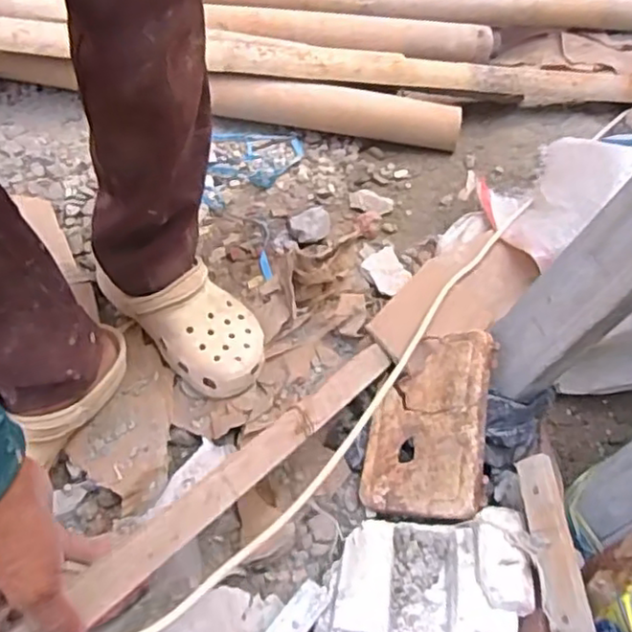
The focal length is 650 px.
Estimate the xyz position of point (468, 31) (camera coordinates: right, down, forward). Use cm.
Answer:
(27.6, -51.3, 114.2)

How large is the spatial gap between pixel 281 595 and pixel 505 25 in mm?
1089

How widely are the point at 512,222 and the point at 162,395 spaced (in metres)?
0.501

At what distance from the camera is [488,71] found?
3.278 ft

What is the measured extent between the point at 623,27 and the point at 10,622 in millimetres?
1333

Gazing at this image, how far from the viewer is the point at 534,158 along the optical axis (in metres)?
0.980

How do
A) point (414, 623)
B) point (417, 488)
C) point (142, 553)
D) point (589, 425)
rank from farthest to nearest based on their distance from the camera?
1. point (589, 425)
2. point (417, 488)
3. point (414, 623)
4. point (142, 553)

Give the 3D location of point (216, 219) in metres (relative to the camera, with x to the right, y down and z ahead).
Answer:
(-0.136, -0.135, 0.908)

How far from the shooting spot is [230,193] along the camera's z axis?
0.935 meters

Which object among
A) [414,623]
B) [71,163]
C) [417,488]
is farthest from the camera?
[71,163]

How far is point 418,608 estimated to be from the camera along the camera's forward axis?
566 millimetres

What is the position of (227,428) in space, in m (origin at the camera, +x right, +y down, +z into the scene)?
(-0.095, 0.121, 0.720)

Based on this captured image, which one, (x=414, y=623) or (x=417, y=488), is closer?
(x=414, y=623)

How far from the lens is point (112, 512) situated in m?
0.675

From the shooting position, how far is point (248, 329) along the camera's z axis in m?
0.766

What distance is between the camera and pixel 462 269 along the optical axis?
795 mm

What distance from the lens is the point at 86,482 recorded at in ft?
2.243

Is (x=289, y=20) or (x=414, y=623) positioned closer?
(x=414, y=623)

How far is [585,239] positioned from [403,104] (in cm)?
51.9

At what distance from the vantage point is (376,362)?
0.704m

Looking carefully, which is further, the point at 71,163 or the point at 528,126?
the point at 528,126

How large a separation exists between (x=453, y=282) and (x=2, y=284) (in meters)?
0.477

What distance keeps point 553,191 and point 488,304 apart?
190 mm
